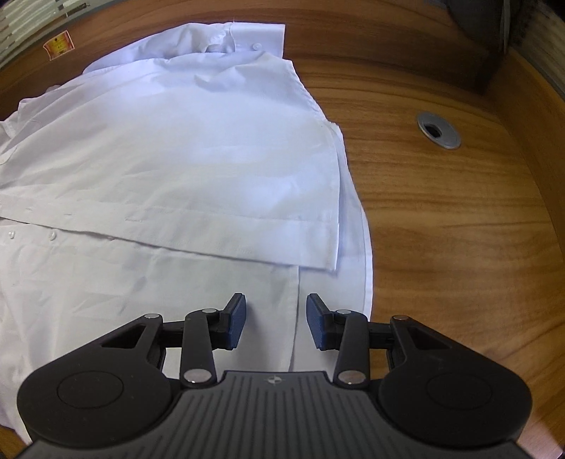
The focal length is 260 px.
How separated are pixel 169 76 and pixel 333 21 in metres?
0.24

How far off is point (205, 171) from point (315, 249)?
0.370 ft

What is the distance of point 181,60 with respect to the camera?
0.27 metres

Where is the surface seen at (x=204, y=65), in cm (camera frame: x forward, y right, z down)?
(26.7, -8.4, -21.0)

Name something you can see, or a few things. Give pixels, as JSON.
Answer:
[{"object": "metal cable grommet", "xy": [439, 130]}]

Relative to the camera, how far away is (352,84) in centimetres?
28.6

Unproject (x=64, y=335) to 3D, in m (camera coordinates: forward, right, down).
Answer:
(0.146, -0.163, 0.076)

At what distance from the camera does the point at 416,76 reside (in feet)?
1.02

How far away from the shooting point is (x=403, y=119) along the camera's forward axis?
25.9 cm

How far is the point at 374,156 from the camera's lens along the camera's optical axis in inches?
9.10

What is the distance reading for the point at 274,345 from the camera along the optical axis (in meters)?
0.15

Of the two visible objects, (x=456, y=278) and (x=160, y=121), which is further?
(x=160, y=121)

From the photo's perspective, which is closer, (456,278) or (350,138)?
(456,278)

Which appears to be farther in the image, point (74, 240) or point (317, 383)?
point (74, 240)

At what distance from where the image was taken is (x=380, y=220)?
0.20m

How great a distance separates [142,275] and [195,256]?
0.04m

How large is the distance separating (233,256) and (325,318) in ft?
0.31

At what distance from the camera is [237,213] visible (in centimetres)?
19.6
